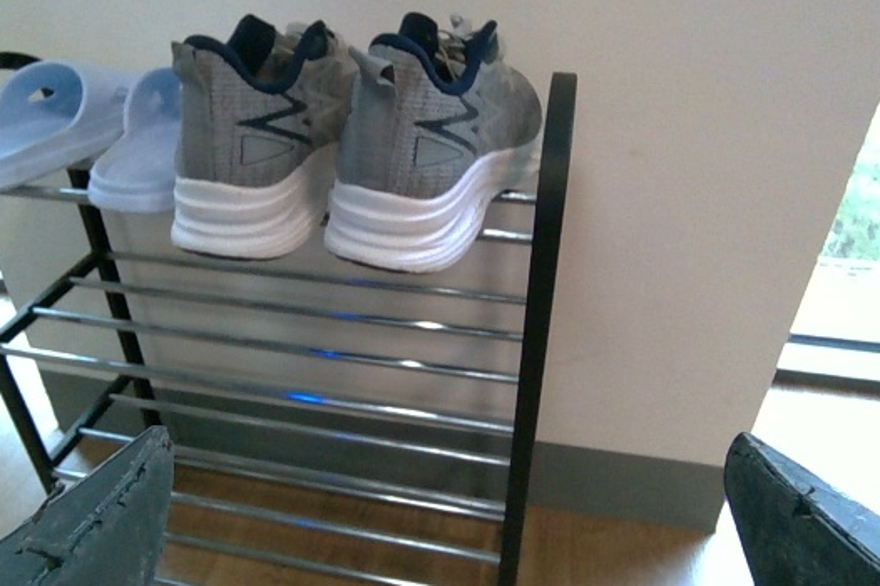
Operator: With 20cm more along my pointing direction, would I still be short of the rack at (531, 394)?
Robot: Yes
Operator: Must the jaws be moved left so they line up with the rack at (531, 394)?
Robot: No
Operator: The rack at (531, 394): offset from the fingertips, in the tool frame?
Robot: Right: 8.0cm, down: 20.3cm, forward: 27.3cm
